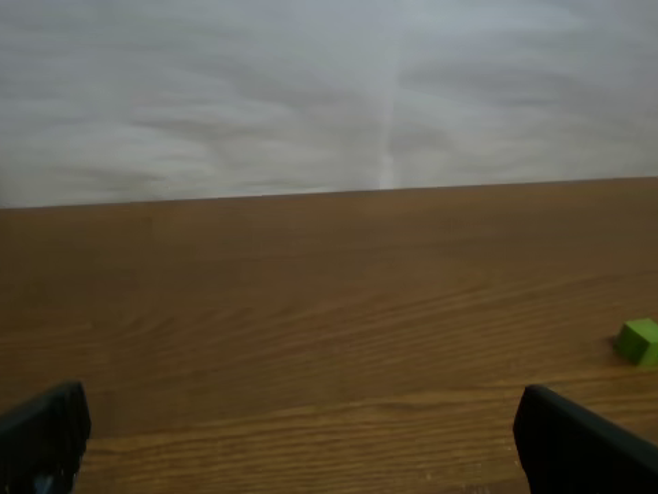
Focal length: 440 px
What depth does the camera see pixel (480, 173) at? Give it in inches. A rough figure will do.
That's 28 in.
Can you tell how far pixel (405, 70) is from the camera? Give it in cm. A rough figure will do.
That's 60 cm.
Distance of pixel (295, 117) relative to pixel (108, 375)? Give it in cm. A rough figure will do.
Around 40 cm, point to point.
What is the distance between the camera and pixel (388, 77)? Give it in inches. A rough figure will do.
24 in, roughly.
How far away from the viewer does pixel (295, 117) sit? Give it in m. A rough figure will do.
Roughly 0.60 m.
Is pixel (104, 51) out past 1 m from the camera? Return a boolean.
False
